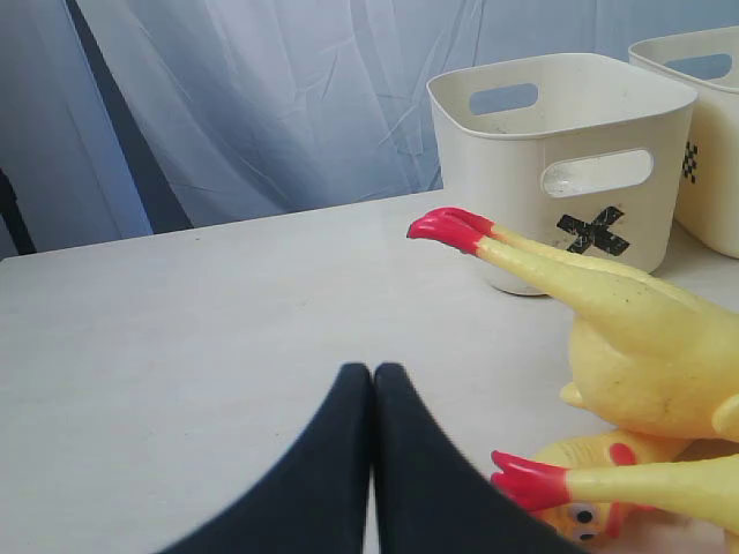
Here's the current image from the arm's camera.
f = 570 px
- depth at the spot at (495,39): 74.5 cm
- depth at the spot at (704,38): 60.5 cm
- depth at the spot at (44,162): 103.9 cm
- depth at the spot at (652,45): 59.9 cm
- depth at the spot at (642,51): 59.9 cm
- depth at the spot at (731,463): 22.2 cm
